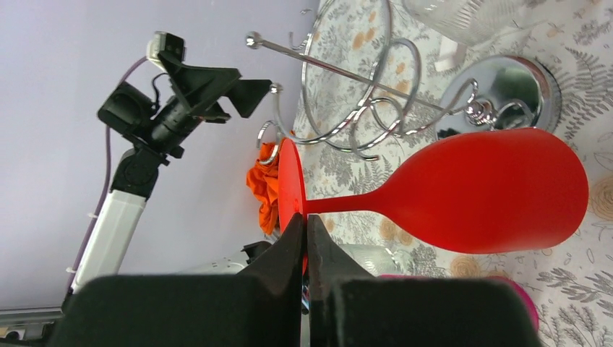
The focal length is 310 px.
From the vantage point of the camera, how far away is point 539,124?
0.323m

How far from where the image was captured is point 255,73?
876 millimetres

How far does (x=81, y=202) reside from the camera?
753 millimetres

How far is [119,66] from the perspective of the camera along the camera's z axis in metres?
0.736

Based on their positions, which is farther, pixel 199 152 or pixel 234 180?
pixel 234 180

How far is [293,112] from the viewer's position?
0.946 metres

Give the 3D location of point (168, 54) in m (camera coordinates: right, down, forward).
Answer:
(-0.190, -0.166, 0.420)

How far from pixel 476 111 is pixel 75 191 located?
85.4cm

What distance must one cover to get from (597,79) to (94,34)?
89.7 centimetres

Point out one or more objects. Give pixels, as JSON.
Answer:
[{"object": "upside-down red wine glass", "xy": [477, 191]}]

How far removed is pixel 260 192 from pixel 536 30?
0.709 metres

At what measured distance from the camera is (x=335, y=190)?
0.668 metres

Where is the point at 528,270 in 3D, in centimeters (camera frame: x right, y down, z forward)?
(23.1, 9.9, 32.7)

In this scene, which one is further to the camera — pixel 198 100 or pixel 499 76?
pixel 198 100

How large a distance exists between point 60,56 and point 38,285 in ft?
1.777

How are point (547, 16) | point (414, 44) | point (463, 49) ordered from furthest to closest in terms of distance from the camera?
point (414, 44) → point (463, 49) → point (547, 16)

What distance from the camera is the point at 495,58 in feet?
1.214

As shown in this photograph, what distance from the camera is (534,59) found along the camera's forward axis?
35.1 centimetres
